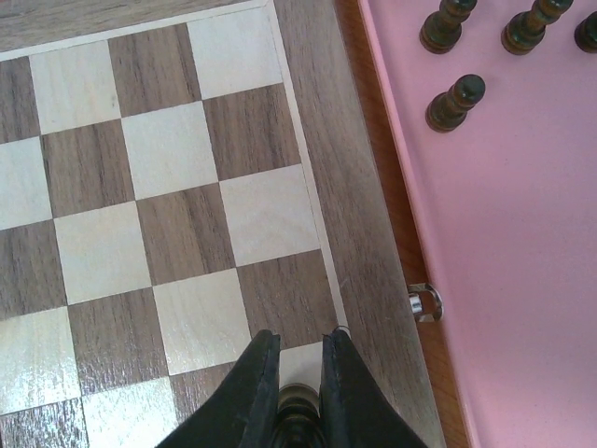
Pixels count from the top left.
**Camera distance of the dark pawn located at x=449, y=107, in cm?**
The range from the camera to the dark pawn located at x=449, y=107 is 13.8 cm.

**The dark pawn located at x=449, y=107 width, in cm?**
The dark pawn located at x=449, y=107 has a width of 1.1 cm.

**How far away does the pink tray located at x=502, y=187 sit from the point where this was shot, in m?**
From the viewpoint of this photo, the pink tray located at x=502, y=187 is 0.150 m away.

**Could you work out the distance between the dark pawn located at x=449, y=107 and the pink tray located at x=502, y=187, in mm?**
A straight line from the dark pawn located at x=449, y=107 to the pink tray located at x=502, y=187 would be 41 mm long.

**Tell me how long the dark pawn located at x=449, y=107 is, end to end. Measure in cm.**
Physically, the dark pawn located at x=449, y=107 is about 2.7 cm in length.

